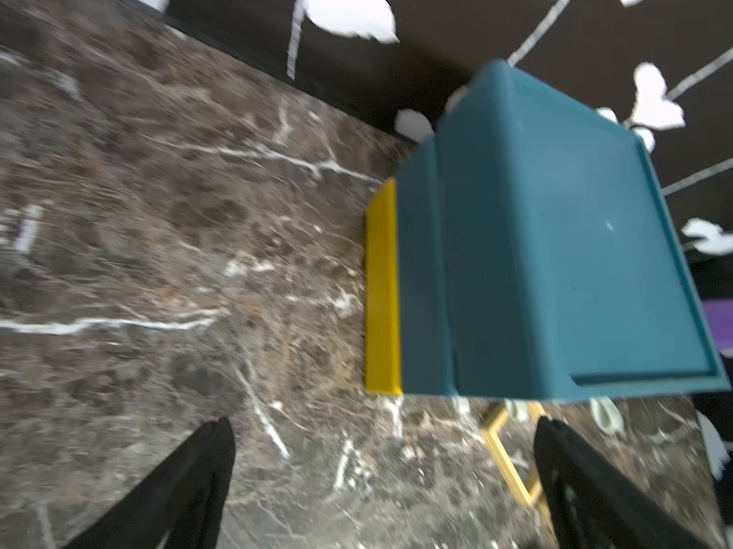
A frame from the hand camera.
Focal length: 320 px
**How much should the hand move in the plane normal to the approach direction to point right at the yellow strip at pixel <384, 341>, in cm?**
left by 0.5cm; down by 11.9cm

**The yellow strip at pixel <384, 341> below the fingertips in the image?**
no

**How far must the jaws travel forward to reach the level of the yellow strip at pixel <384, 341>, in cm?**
roughly 17.3cm

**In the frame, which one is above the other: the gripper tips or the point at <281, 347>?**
the point at <281, 347>

